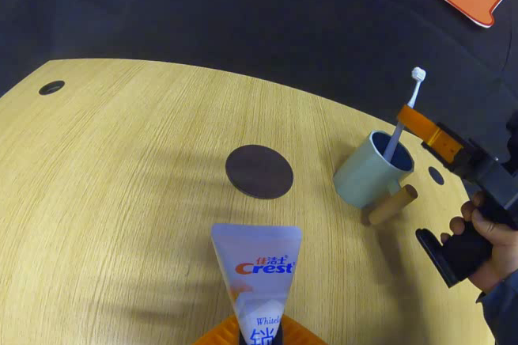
[INFO] the round dark coaster_width (centimetres): 9.8
[INFO] true distance the wooden desktop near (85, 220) to the round dark coaster near (259, 172) (centimetres): 23.5
[INFO] distance from camera to the wooden desktop (centimetres): 23.8
